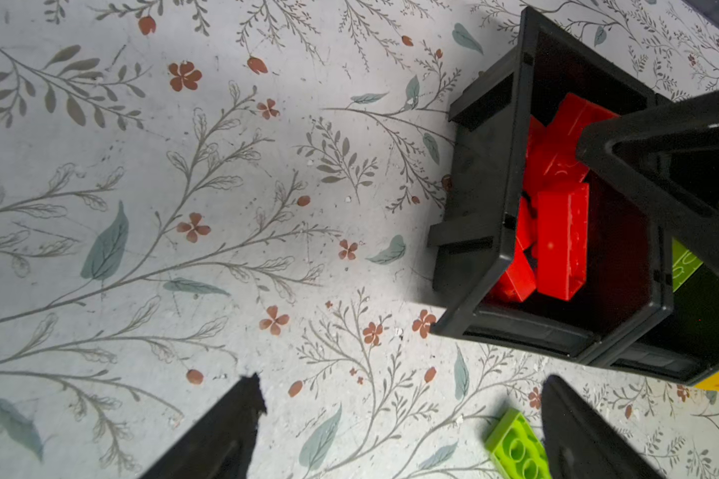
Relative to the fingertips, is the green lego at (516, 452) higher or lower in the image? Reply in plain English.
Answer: The green lego at (516, 452) is lower in the image.
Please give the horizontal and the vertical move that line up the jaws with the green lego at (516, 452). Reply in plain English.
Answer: The offset is 0.078 m to the right and 0.149 m down.
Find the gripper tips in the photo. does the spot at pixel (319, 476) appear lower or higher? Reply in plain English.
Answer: The spot at pixel (319, 476) is lower in the photo.
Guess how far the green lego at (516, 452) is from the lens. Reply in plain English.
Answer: The green lego at (516, 452) sits about 0.221 m away.
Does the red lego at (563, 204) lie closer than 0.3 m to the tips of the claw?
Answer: Yes.
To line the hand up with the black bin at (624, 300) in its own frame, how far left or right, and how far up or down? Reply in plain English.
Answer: Aligning the claw with the black bin at (624, 300) in the end effector's frame takes 0.140 m to the right and 0.057 m down.
